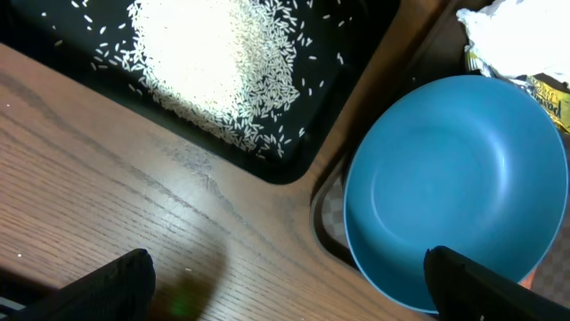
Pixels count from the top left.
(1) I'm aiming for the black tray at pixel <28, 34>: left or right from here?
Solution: For the black tray at pixel <28, 34>, it's left.
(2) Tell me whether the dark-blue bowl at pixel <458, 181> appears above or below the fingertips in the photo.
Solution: The dark-blue bowl at pixel <458, 181> appears above the fingertips in the photo.
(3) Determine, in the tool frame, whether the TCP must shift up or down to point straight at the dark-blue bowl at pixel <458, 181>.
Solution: Go down.
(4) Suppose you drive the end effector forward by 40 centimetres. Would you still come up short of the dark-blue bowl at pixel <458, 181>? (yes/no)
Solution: no
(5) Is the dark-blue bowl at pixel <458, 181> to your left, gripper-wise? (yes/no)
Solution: no
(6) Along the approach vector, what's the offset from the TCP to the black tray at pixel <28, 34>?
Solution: That'd be 168 millimetres.
